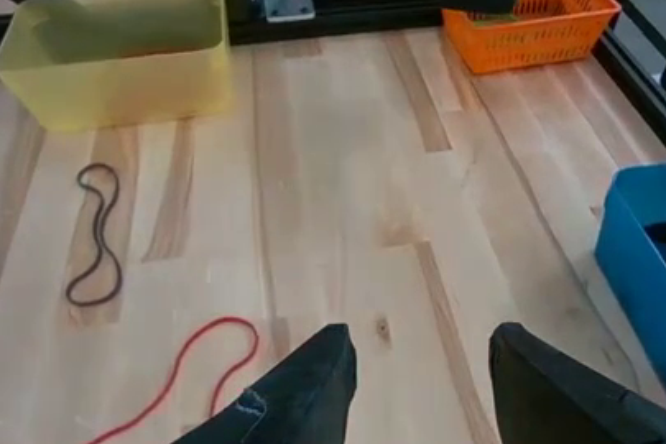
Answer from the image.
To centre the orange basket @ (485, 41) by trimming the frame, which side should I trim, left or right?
left
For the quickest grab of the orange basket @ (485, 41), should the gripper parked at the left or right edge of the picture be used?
right
